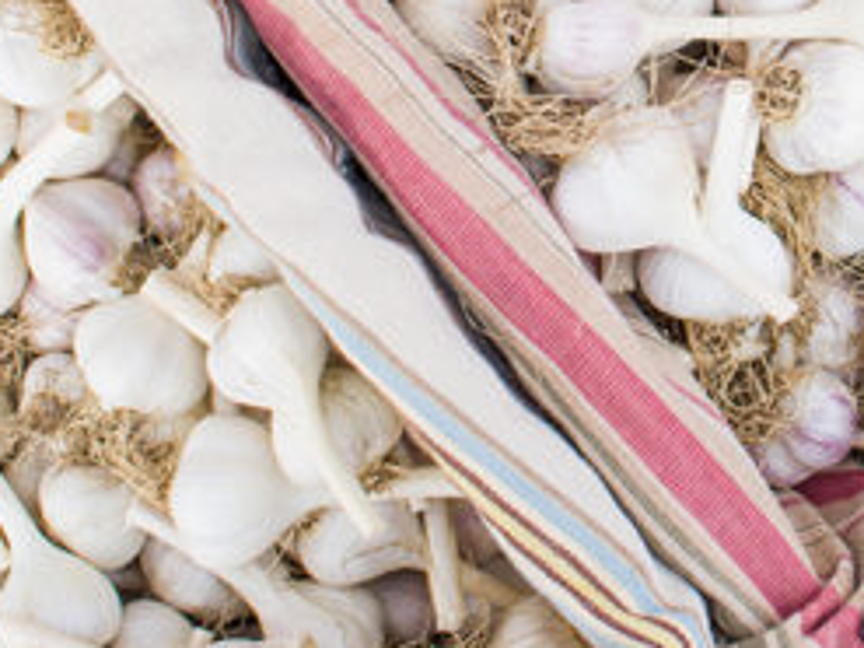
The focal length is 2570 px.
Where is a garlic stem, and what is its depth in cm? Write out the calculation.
Pixel: (442, 565)
Endpoints: (435, 502), (452, 632)
Span in pixels = sqrt((452 - 435)**2 + (632 - 502)**2) = 131 px
True span ~ 4.4 cm
Depth = focal length * true span / span in pixels = 2570 * 4.4 / 131 = 86.3 cm
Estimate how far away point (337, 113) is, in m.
0.829
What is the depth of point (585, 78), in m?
0.836
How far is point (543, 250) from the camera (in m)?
0.824
